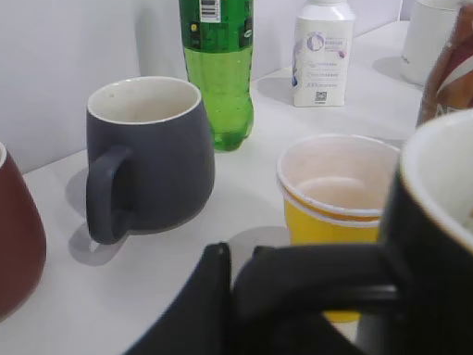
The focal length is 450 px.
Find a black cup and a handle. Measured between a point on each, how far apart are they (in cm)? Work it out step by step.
Black cup: pixel (440, 285), depth ≈ 7.3 cm
Handle: pixel (109, 222), depth ≈ 27.3 cm
Offset in the image plane ≈ 10.7 cm
Depth offset = 27.3 − 7.3 = 20.0 cm
Total distance = √(offset in the image plane² + depth offset²) = √(10.7² + 20.0²) = 22.7 cm
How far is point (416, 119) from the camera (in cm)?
46.8
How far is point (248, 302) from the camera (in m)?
0.08
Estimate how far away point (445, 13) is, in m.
0.50
